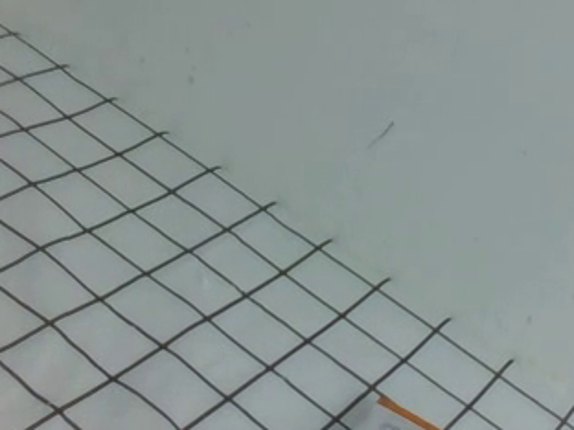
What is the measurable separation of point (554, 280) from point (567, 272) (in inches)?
0.40

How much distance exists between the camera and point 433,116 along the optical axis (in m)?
0.67

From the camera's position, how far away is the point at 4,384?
0.55 m

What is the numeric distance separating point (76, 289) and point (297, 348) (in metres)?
0.13

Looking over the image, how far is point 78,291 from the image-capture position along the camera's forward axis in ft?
2.03

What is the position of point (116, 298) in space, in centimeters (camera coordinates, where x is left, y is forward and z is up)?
(9.5, 62.7, -4.7)

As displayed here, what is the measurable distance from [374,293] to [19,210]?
225 mm

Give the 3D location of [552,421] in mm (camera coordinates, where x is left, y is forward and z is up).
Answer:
(-163, 677, -127)

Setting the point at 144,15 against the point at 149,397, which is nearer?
the point at 149,397

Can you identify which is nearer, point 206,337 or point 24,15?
point 206,337

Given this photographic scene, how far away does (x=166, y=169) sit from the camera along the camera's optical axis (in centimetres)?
73.7

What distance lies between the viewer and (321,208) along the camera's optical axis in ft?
2.45

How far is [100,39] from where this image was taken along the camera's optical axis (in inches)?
30.92

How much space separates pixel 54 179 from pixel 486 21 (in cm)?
27.6

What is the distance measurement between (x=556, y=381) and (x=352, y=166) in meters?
0.19

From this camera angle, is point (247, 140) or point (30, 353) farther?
point (247, 140)

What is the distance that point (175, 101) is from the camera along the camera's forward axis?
2.539 ft

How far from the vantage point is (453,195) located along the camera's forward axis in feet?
2.26

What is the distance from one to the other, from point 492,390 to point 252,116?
23.8 centimetres

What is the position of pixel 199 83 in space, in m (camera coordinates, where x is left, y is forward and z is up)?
(0.059, 0.757, 0.089)

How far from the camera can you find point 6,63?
76.9 cm
